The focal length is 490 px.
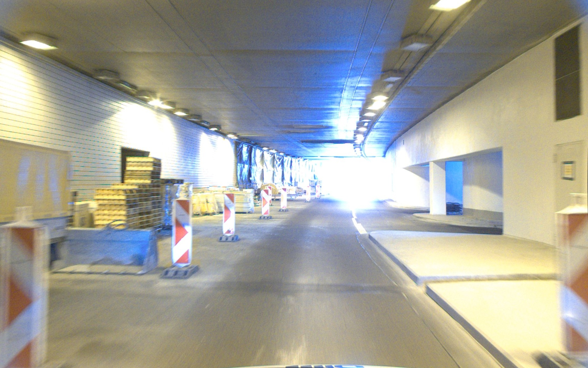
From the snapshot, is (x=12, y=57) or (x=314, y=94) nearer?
(x=12, y=57)

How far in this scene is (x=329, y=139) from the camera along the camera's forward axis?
35735 mm

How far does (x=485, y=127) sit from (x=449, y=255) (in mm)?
6519

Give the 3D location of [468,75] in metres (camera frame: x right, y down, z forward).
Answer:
(4.87, -2.89, 14.21)

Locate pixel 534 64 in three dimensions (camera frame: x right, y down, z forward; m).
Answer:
(5.40, -2.54, 11.33)

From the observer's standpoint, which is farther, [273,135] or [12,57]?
[273,135]

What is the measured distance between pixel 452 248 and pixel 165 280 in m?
5.92

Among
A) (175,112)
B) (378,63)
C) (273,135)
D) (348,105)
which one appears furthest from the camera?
(273,135)

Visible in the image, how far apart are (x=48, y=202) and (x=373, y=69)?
950 centimetres

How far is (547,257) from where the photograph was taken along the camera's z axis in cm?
894

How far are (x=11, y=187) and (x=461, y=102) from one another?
14801 mm

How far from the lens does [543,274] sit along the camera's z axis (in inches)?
296

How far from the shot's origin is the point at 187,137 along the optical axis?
24858mm

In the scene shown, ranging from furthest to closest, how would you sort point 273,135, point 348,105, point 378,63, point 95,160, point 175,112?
point 273,135
point 175,112
point 348,105
point 95,160
point 378,63

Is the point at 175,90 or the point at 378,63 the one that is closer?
the point at 378,63

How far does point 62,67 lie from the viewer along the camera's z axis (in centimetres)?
1292

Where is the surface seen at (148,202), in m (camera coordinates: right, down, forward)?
(-4.15, 0.57, 13.72)

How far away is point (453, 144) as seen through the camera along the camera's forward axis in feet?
60.2

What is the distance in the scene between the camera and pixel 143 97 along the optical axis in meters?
17.5

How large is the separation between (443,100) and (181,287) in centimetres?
1400

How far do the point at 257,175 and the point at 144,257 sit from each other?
35.9 m

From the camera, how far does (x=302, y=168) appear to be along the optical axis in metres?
69.7

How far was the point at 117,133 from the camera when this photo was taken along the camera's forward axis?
54.8ft
